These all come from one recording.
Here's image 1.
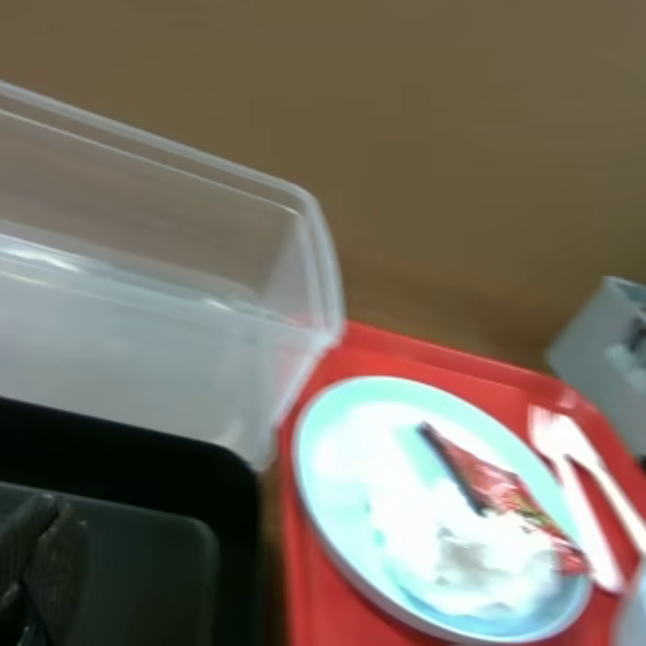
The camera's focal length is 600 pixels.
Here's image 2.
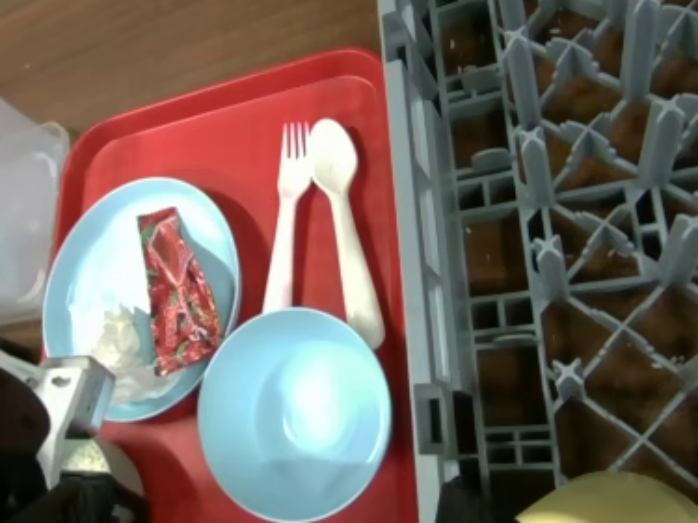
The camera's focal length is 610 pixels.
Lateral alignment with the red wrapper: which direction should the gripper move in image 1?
right
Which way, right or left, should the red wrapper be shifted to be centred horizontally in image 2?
right
